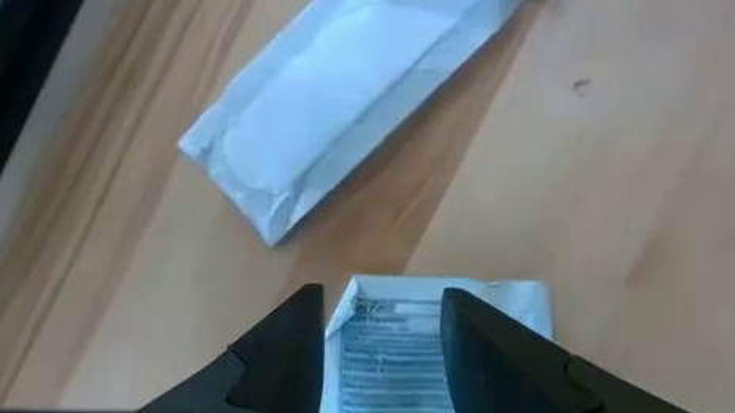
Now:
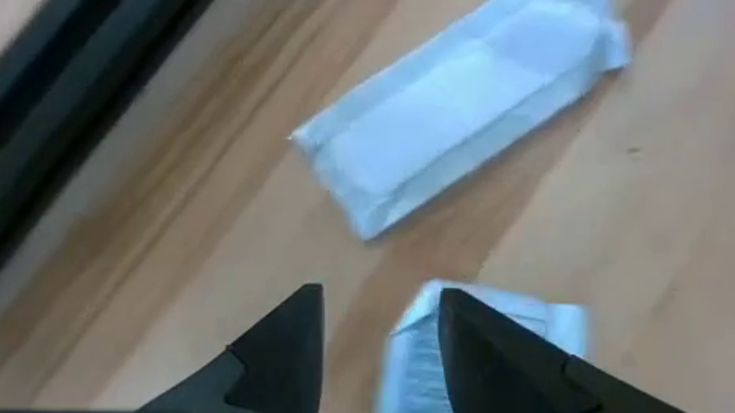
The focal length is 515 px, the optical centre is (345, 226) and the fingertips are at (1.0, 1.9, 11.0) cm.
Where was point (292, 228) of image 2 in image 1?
[196, 242]
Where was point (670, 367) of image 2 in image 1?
[661, 341]
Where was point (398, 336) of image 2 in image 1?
[328, 342]
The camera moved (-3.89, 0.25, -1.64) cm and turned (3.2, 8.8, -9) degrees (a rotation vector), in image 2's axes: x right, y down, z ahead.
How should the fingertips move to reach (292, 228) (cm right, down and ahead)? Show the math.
Match in image 1: (196, 242)
Lens distortion: small
With the camera's turn undone = (196, 242) rotated by (-3.2, -8.8, 9) degrees = (102, 241)
Disparity in x = 102 - 292 = -190 px
Pixels from centre = 102 - 345 = -243 px
Depth = (focal length · move right - pixels from centre · move ahead) / disparity = (515 · (-3.89) - (-243) · (-1.64)) / (-190) = (-2003.35 - 398.52) / (-190) = -2401.87 / (-190) = 12.6 cm
Right of the camera = (x - centre x) · depth / focal length = (292 - 345) · 12.6 / 515 = -1.3 cm
Down from the camera = (y - centre y) · depth / focal length = (228 - 226) · 12.6 / 515 = 0.0 cm
Offset = (right, down, depth) - fingertips = (-1.3, 0.0, 12.6) - (1.0, 1.9, 11.0) = (-2.3, -1.9, 1.6) cm
Between the fingers? no
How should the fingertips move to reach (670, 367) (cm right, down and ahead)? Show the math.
Match in image 1: (661, 341)
Lens distortion: small
With the camera's turn undone = (661, 341) rotated by (-3.2, -8.8, 9) degrees = (543, 401)
Disparity in x = 543 - 670 = -127 px
Pixels from centre = 543 - 345 = 198 px
Depth = (focal length · move right - pixels from centre · move ahead) / disparity = (515 · (-3.89) - 198 · (-1.64)) / (-127) = (-2003.35 - (-324.72)) / (-127) = -1678.63 / (-127) = 13.2 cm
Right of the camera = (x - centre x) · depth / focal length = (670 - 345) · 13.2 / 515 = 8.3 cm
Down from the camera = (y - centre y) · depth / focal length = (367 - 226) · 13.2 / 515 = 3.6 cm
Offset = (right, down, depth) - fingertips = (8.3, 3.6, 13.2) - (1.0, 1.9, 11.0) = (7.3, 1.7, 2.2) cm
Between the fingers? no
